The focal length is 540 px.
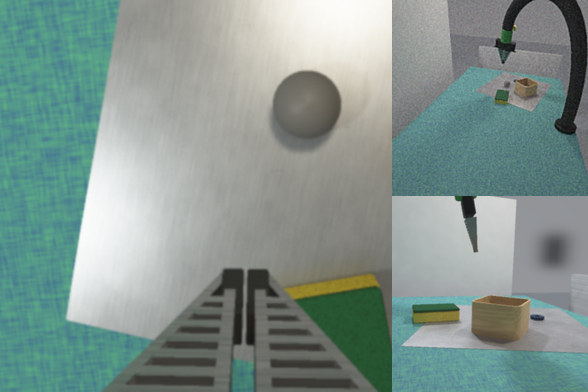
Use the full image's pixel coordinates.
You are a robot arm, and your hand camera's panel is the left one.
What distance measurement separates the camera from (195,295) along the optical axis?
13.94 inches

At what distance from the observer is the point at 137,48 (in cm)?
33.9

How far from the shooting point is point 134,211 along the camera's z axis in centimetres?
35.4

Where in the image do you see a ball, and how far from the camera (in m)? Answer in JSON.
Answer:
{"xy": [307, 104], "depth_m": 0.284}

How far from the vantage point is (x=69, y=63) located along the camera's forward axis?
0.350m
